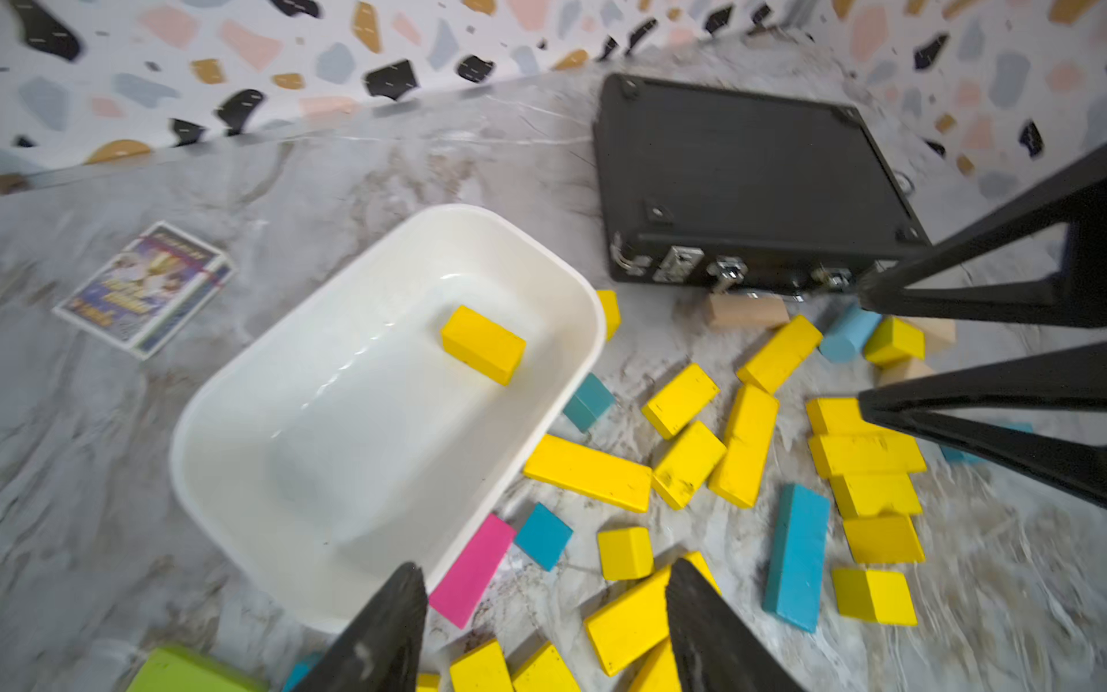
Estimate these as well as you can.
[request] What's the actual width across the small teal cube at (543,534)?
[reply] 2.9 cm, roughly.
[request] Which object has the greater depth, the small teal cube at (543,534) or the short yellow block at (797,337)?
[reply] Farther: the short yellow block
